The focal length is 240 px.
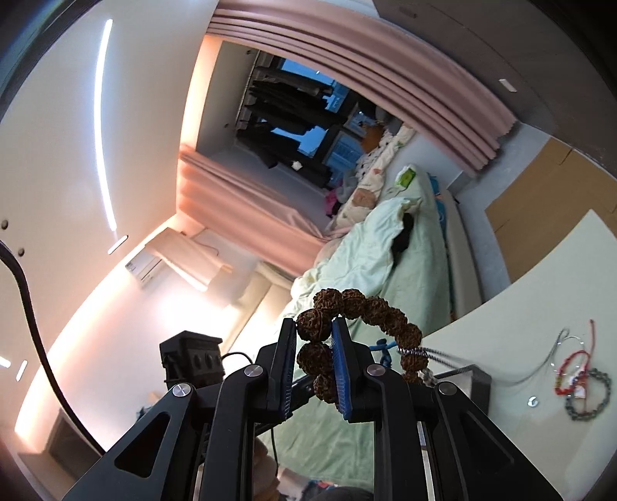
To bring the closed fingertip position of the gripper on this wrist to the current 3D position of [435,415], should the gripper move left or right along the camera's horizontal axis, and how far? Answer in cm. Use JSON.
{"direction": "right", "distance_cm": 4.0}

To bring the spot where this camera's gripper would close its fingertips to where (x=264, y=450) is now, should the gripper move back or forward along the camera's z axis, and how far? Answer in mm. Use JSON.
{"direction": "forward", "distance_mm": 50}

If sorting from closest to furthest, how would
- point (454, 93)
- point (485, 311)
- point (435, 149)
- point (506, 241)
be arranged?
point (485, 311) < point (506, 241) < point (454, 93) < point (435, 149)

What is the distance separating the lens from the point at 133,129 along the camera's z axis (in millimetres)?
1253

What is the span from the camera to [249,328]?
2.338 meters

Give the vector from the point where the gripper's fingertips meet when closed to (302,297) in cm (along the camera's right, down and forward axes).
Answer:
(-6.9, 20.7, 166.9)

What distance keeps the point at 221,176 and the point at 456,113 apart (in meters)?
2.090

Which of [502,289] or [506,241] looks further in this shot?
[506,241]

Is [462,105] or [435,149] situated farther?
[435,149]

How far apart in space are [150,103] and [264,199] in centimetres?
141.0

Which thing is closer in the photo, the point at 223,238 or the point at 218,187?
the point at 218,187

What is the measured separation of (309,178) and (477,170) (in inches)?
64.56

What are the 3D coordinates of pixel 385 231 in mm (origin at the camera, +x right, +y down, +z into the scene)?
(296, -137, 910)

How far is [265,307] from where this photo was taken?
2.559m

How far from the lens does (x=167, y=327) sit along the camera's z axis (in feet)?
6.711

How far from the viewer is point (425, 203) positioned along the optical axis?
3.258ft

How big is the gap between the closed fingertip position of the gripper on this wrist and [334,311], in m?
0.016

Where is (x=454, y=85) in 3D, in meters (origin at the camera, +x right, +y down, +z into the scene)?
(0.892, -1.118, 0.951)

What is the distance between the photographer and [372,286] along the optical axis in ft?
2.826

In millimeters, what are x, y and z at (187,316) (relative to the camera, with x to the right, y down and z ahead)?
(-1284, 530, 2201)

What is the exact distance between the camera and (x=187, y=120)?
6.341 ft

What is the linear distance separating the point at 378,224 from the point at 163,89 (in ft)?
6.467

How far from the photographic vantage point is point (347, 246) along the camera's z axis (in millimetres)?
1463

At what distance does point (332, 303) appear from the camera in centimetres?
13.2

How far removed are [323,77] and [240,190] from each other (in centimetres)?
153.6

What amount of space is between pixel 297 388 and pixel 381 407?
0.136 meters

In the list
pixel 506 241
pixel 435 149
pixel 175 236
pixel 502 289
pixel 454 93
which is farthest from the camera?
pixel 175 236
